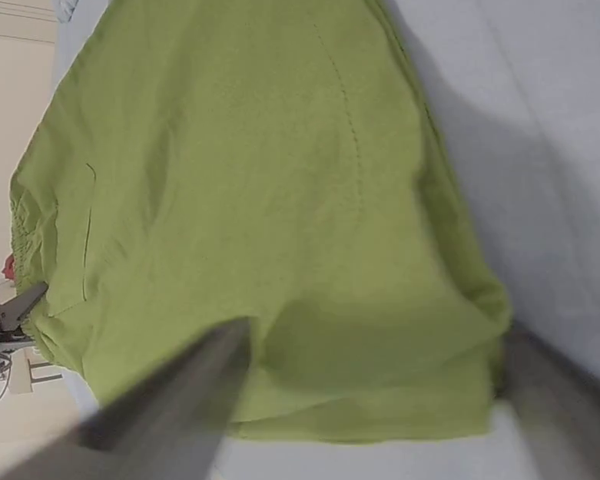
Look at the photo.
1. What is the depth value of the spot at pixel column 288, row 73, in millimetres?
122 mm.
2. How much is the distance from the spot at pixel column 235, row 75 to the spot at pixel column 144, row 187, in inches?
4.0 in.
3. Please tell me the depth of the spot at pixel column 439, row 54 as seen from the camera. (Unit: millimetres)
84 mm.
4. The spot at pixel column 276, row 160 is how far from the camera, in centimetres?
13.0 cm.
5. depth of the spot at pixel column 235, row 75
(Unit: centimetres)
14.7 cm.
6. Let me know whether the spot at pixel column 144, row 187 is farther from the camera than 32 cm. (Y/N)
N.
